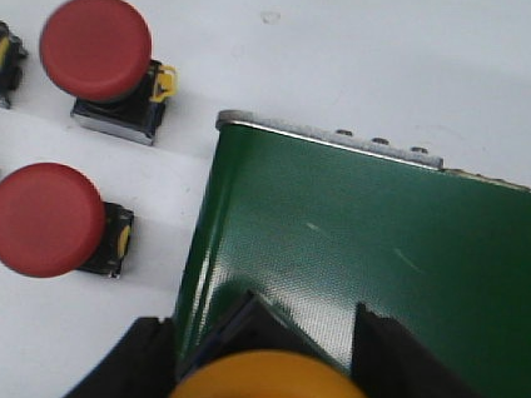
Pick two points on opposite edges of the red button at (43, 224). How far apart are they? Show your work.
Actual span ≈ 3.8 cm
Endpoints: (27, 275), (63, 165)
Span in the image = sqrt((63 - 27)^2 + (275 - 165)^2) = 116 px
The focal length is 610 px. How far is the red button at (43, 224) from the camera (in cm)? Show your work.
Depth = focal length * actual span / span in the image = 610 * 3.8 / 116 = 20.0 cm
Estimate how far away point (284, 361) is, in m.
0.105
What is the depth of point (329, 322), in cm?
20.9
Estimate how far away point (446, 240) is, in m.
0.215
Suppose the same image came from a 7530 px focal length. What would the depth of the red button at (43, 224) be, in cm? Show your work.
Depth = focal length * actual span / span in the image = 7530 * 3.8 / 116 = 246.7 cm
